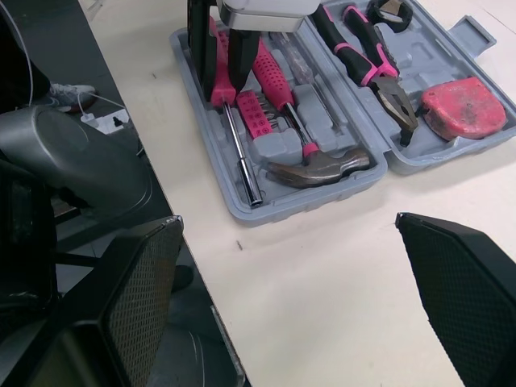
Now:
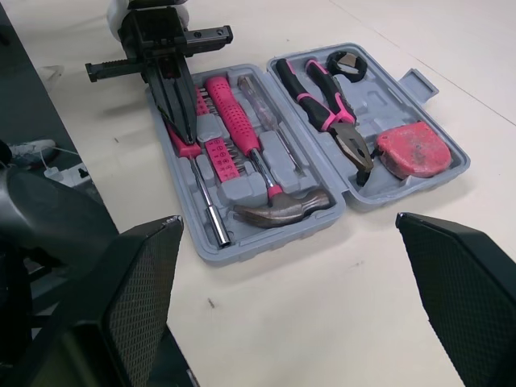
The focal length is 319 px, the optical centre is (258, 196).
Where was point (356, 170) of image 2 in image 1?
[399, 129]
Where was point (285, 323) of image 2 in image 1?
[320, 287]
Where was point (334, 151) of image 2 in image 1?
[375, 107]
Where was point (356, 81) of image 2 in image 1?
[400, 31]
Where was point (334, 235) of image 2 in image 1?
[373, 198]
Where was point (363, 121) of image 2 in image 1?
[406, 76]
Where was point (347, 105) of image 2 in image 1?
[389, 57]
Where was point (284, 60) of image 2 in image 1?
[321, 5]
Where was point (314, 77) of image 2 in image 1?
[353, 26]
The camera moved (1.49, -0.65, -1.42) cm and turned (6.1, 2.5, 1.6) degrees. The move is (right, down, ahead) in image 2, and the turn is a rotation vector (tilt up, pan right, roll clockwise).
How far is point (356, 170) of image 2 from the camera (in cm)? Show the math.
Same point in image 1: (399, 129)
Lens distortion: small
Corrected for the turn = (399, 129) rotated by (-6.1, -2.5, -1.6) degrees = (379, 161)
Disparity in x = 379 - 356 = 23 px
Pixels from centre = 379 - 258 = 121 px
Depth = (focal length × move right - pixels from centre × move ahead) / disparity = (319 × 1.49 - 121 × (-1.42)) / 23 = (475.31 - (-171.82)) / 23 = 647.13 / 23 = 28.1 cm
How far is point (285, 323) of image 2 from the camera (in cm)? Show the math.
Same point in image 1: (320, 287)
Lens distortion: small
Corrected for the turn = (320, 287) rotated by (-6.1, -2.5, -1.6) degrees = (311, 322)
Disparity in x = 311 - 285 = 26 px
Pixels from centre = 311 - 258 = 53 px
Depth = (focal length × move right - pixels from centre × move ahead) / disparity = (319 × 1.49 - 53 × (-1.42)) / 26 = (475.31 - (-75.26)) / 26 = 550.57 / 26 = 21.2 cm
